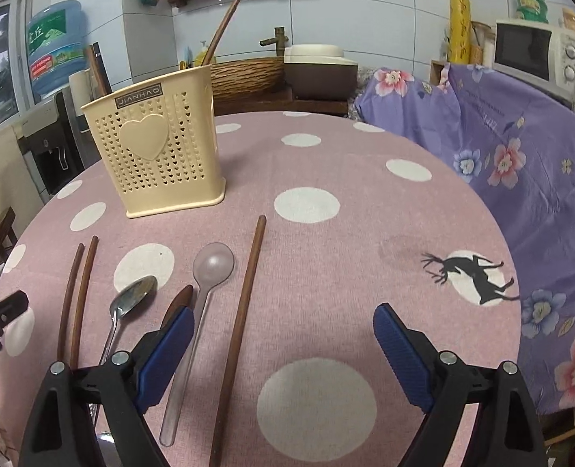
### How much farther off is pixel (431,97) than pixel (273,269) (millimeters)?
425 millimetres

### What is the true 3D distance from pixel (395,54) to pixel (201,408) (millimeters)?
1383 millimetres

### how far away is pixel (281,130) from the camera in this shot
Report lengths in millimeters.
477 millimetres

